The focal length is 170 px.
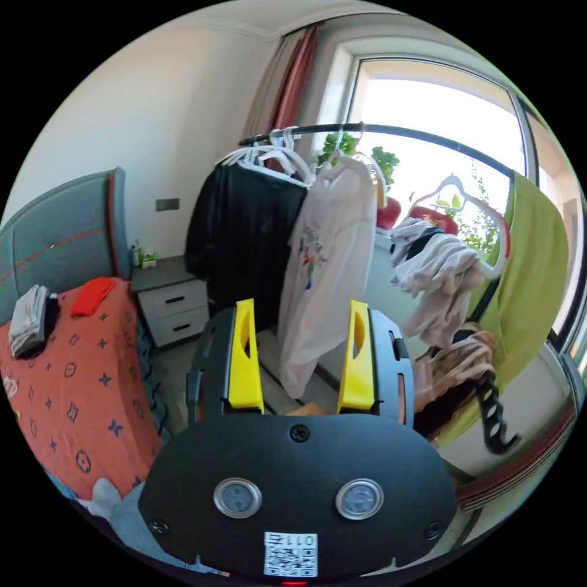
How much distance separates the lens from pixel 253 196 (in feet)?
1.769

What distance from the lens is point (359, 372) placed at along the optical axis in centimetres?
6.8

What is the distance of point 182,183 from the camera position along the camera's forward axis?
94.8 centimetres

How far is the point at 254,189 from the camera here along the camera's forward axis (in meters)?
0.534

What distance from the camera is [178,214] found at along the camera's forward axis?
1.056m

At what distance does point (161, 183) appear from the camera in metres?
0.840

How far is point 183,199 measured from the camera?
1.020 metres

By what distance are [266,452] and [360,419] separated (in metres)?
0.031

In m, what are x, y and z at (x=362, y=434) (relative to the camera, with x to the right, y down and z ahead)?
(0.021, 0.043, 0.043)

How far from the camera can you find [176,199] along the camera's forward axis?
98.3 cm

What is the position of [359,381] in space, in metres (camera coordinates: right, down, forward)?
(0.027, 0.034, 0.064)

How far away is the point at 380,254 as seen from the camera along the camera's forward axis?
0.771 meters

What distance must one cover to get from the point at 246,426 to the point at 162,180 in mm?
1504

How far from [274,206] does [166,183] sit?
3.276 feet

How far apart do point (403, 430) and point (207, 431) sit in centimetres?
6.6

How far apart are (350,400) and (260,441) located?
36 mm

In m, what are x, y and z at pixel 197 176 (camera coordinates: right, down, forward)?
(-0.741, -0.933, 0.990)
